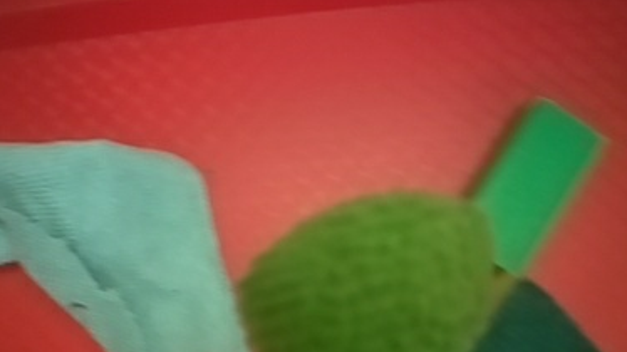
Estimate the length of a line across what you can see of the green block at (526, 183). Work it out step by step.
Physical size ≈ 3.0 cm
Opposite edges: (493, 163), (564, 208)
Size in pixels = sqrt((564 - 493)^2 + (208 - 163)^2) = 84 px
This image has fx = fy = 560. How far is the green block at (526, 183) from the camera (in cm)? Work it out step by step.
Depth = focal length * physical size / size in pixels = 560 * 3.0 / 84 = 20.0 cm
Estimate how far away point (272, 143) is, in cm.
20.4
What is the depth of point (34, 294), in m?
0.20
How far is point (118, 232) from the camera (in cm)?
19.7
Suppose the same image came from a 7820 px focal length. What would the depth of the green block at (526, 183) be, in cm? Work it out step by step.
Depth = focal length * physical size / size in pixels = 7820 * 3.0 / 84 = 279.3 cm
